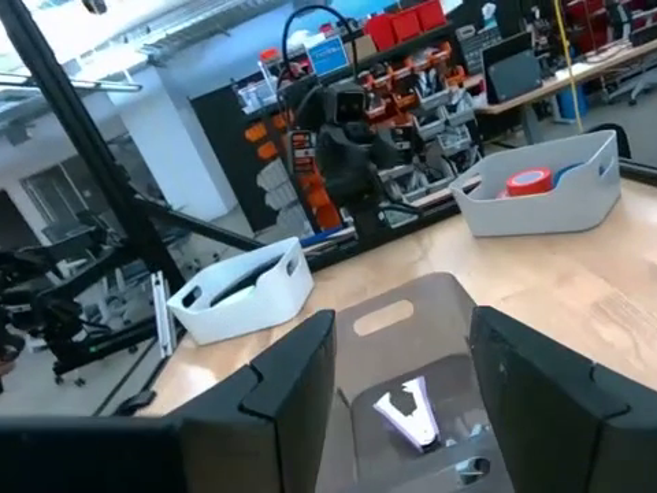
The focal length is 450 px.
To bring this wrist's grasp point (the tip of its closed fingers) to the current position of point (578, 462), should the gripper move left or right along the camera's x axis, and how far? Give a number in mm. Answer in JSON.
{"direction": "right", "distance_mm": 18}

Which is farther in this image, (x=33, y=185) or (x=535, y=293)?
(x=33, y=185)

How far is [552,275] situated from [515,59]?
2167mm

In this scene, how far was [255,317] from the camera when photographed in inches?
25.19

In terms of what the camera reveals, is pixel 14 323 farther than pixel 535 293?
Yes

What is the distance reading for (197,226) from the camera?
766mm

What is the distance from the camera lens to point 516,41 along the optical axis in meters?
2.219

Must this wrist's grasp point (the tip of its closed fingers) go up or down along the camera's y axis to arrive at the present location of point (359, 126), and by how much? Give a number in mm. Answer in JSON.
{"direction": "up", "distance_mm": 184}

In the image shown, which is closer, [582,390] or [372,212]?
[582,390]

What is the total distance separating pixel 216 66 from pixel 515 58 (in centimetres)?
348.3

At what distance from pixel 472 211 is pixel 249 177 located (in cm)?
422.5

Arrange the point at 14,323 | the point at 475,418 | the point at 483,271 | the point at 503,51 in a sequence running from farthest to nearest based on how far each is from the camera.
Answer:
the point at 503,51, the point at 14,323, the point at 483,271, the point at 475,418

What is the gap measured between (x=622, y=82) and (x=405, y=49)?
3340 millimetres

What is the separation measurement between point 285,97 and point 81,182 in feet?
15.628

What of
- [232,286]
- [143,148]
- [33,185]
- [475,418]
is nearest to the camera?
[475,418]

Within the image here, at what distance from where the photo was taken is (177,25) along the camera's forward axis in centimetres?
461.1

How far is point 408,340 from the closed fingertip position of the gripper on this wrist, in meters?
0.298

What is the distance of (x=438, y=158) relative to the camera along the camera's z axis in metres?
2.463

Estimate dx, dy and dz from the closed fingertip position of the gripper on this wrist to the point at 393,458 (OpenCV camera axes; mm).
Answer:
(30, 137, 214)

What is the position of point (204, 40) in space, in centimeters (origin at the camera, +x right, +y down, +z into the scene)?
(-130.1, -218.0, 476.9)

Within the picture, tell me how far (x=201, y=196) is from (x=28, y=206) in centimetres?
167.1

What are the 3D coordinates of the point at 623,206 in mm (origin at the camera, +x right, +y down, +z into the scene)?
(370, -51, 526)

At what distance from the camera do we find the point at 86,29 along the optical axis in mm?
4310

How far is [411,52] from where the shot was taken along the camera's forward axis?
7.750ft

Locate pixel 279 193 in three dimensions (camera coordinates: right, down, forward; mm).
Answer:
(-336, -372, 3159)

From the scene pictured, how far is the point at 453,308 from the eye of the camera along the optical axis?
1.223 feet

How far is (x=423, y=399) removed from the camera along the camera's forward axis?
0.339 m
